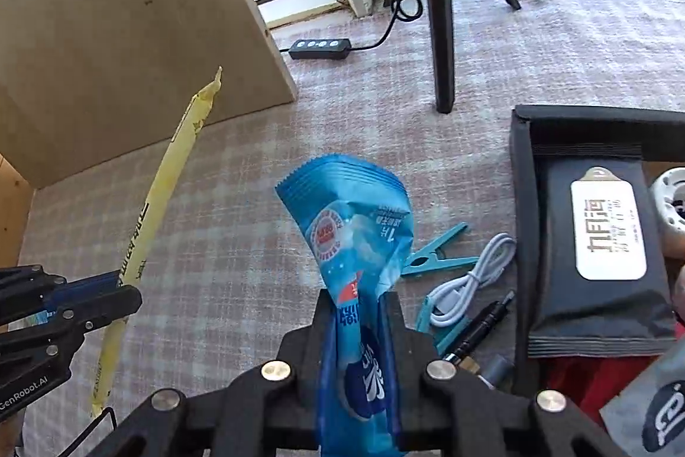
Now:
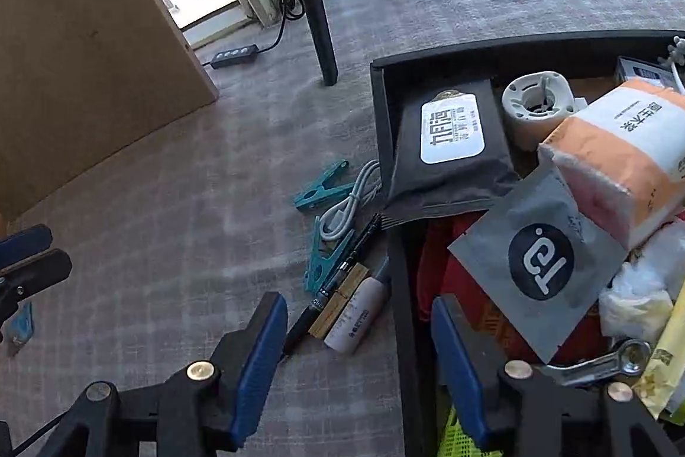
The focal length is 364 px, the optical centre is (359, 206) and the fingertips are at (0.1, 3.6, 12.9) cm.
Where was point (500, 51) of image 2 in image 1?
[654, 127]
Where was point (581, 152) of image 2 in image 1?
out of view
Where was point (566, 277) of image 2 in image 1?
[681, 428]
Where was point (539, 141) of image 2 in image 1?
out of view
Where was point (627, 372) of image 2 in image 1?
out of view
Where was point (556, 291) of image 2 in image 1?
[668, 441]
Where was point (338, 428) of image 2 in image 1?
out of view
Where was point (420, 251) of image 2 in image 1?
[549, 370]
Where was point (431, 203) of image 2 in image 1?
[586, 334]
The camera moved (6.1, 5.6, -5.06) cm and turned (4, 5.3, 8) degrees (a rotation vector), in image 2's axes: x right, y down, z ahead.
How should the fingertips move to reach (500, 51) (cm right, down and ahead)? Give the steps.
In image 1: (654, 127)
Lens distortion: too large to triangulate
Depth ≈ 25.2 cm
Right of the camera ≈ 11.0 cm
Down from the camera ≈ -12.1 cm
From the fingertips = (right, down, depth) - fingertips = (11.0, -12.1, 25.2) - (0.1, 3.6, 12.9) = (10.9, -15.7, 12.3) cm
Between the fingers? no
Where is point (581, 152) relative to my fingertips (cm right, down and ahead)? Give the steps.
In image 1: out of view, so can't triangulate
Depth ≈ 17.1 cm
Right of the camera ≈ 12.1 cm
Down from the camera ≈ -2.9 cm
From the fingertips = (right, down, depth) - fingertips = (12.1, -2.9, 17.1) - (0.1, 3.6, 12.9) = (12.0, -6.5, 4.2) cm
Between the fingers? no
